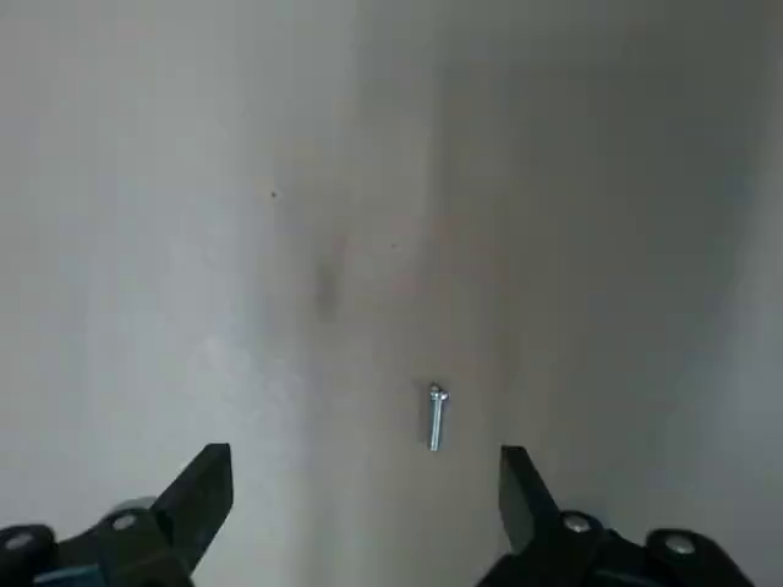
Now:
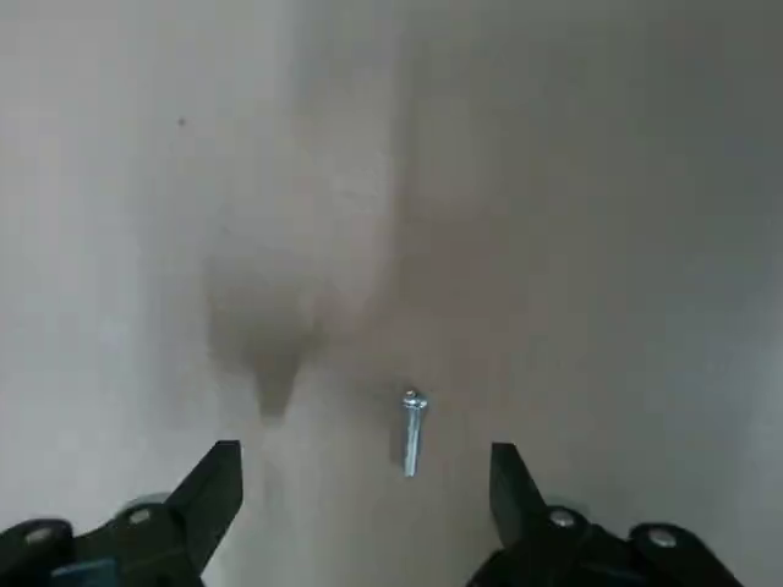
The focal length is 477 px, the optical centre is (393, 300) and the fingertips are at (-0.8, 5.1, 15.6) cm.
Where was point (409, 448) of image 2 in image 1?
[433, 428]
